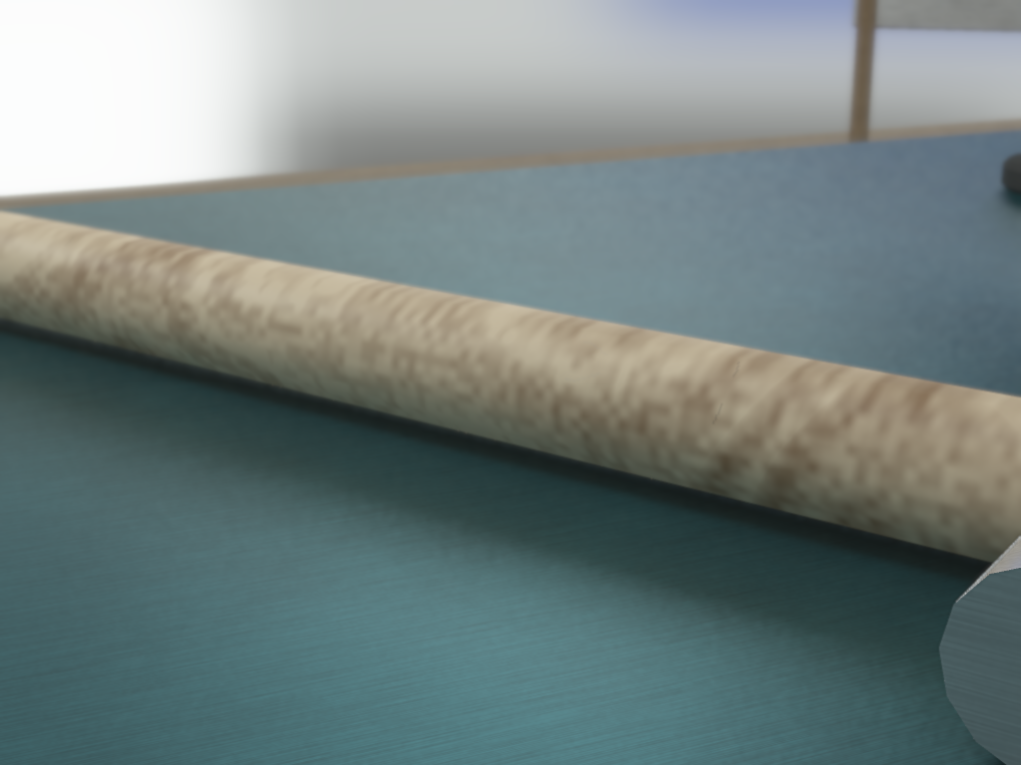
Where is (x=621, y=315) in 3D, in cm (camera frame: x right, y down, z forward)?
(2.7, -1.6, 35.7)

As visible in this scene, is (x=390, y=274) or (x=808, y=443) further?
(x=390, y=274)

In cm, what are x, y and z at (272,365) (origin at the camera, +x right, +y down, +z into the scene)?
(-4.6, -0.3, 28.9)

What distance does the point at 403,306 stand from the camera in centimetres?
27.3

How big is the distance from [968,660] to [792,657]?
0.101 feet

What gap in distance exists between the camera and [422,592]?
0.214m

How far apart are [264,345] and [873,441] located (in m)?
0.124

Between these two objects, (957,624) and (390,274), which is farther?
(390,274)

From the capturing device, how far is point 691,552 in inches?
8.94

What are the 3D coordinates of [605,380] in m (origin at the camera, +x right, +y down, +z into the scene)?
(0.016, 0.000, 0.244)

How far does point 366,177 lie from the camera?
184.46 inches

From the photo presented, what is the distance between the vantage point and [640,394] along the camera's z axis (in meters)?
0.240

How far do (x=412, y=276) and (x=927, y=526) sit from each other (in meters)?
0.205

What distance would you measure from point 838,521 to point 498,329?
6.9 centimetres

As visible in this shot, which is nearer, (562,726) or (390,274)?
(562,726)

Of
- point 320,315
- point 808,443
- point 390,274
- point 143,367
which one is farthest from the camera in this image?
point 390,274

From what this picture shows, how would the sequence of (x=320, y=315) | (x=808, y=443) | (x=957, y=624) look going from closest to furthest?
(x=957, y=624)
(x=808, y=443)
(x=320, y=315)

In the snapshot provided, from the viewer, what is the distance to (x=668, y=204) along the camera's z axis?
19.12 inches

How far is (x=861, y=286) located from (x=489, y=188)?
170mm

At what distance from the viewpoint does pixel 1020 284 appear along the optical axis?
383mm

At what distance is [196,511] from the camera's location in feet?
0.798

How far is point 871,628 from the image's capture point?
20.3cm
